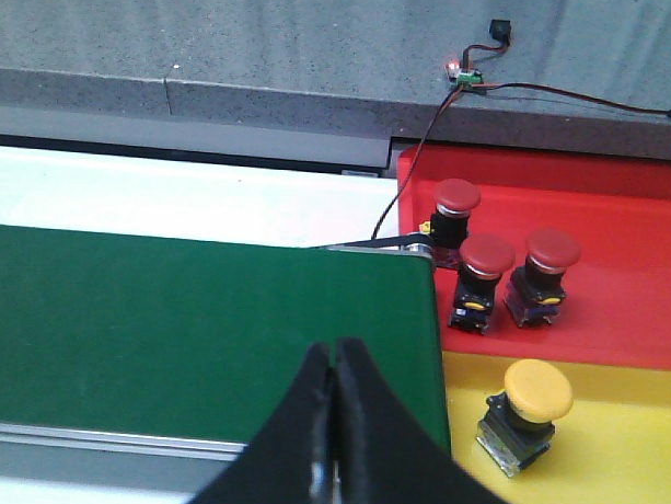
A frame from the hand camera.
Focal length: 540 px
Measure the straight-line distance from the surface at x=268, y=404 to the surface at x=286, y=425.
That's roughly 0.233 m.
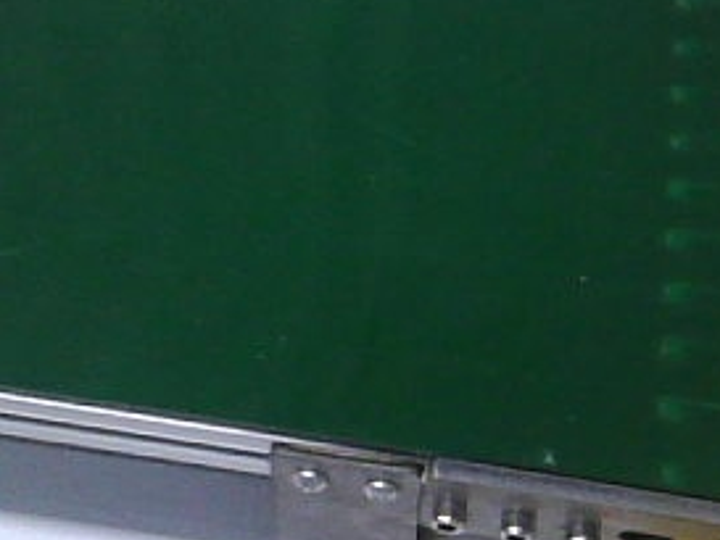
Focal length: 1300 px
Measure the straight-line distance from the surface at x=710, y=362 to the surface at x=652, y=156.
That's roughly 0.057 m.
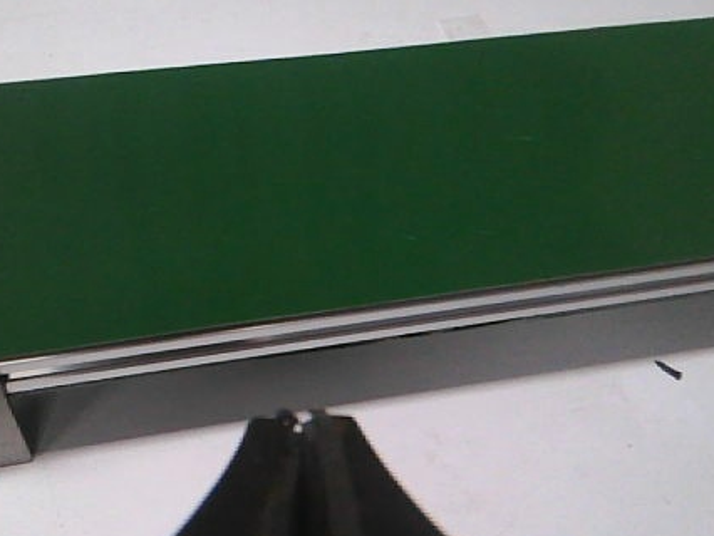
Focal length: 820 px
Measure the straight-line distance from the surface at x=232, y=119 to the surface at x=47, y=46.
That's roughly 0.191 m.
